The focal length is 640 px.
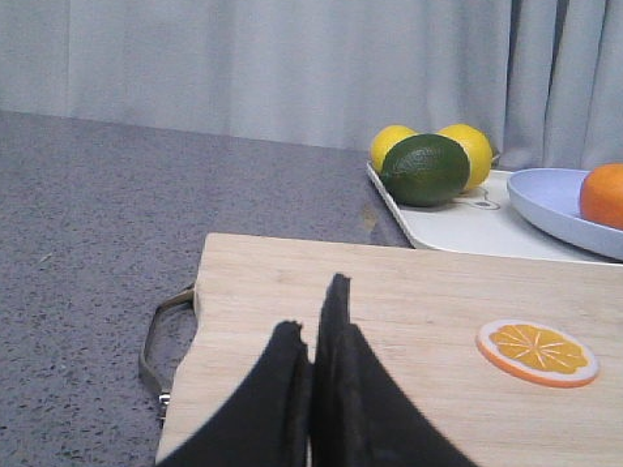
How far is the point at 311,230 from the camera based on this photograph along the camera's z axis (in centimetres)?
49.1

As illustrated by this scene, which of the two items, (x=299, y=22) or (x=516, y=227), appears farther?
(x=299, y=22)

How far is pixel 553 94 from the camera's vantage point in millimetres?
778

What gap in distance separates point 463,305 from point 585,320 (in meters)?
0.07

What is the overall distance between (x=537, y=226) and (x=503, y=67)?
0.936 feet

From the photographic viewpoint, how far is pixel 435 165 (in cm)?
54.2

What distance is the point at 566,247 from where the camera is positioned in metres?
0.52

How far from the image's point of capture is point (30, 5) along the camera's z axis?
0.69 m

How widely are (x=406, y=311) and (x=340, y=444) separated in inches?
10.45

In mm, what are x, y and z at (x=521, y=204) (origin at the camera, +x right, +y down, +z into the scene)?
(177, -25, 537)

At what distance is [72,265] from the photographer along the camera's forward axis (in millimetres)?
382

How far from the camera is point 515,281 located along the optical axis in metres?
0.40

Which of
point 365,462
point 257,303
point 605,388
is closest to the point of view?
point 365,462

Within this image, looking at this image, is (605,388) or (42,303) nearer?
(605,388)

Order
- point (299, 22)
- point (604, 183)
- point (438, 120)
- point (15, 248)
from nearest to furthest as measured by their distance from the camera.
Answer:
point (15, 248) → point (604, 183) → point (299, 22) → point (438, 120)

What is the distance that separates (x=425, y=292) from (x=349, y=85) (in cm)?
44.2

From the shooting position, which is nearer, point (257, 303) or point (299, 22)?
point (257, 303)

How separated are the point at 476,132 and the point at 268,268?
0.33m

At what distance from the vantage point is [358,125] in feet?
2.54

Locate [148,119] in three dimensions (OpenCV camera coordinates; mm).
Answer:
(-189, -133, 747)

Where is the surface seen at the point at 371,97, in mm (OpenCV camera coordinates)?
(72, -163, 762)

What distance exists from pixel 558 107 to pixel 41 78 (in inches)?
23.85

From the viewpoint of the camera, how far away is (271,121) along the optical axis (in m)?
0.76
